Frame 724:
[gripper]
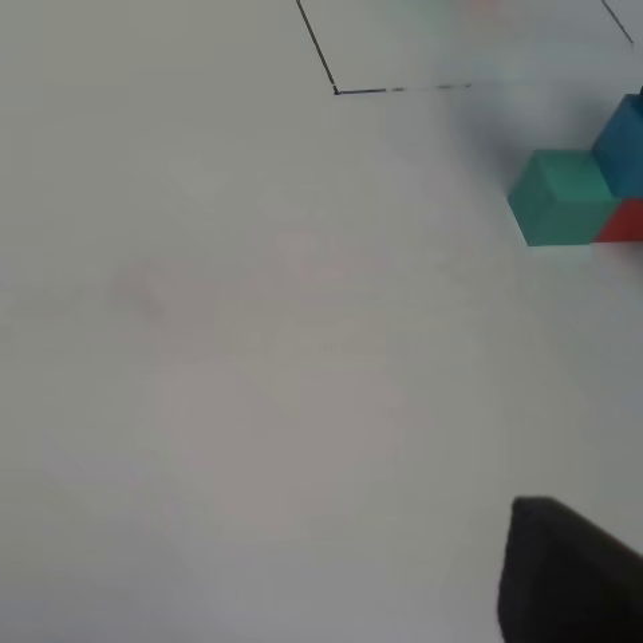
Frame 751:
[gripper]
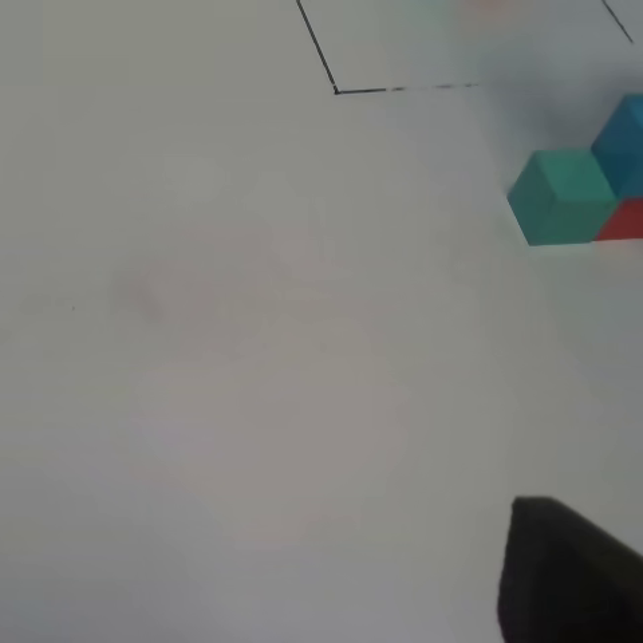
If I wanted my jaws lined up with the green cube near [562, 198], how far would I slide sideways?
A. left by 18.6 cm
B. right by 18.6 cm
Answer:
B
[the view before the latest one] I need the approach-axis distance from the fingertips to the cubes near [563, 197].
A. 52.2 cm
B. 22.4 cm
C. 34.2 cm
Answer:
C
